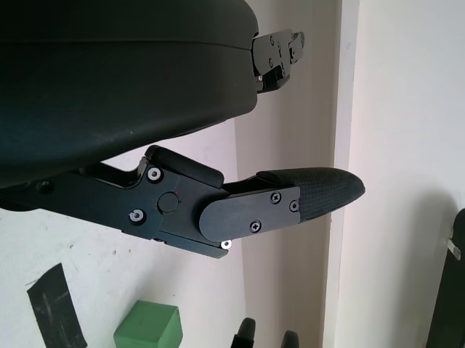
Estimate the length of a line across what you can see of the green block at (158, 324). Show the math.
Physical size: about 5.4 cm
Edges: (120, 324), (180, 324)
Size in pixels = 180 - 120 = 60 px
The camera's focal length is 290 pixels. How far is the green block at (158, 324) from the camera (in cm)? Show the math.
Depth = focal length * physical size / size in pixels = 290 * 5.4 / 60 = 26.1 cm
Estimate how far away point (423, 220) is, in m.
0.505
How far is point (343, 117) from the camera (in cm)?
43.6
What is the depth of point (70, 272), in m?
0.200
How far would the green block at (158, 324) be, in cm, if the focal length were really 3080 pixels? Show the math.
Depth = focal length * physical size / size in pixels = 3080 * 5.4 / 60 = 277.2 cm
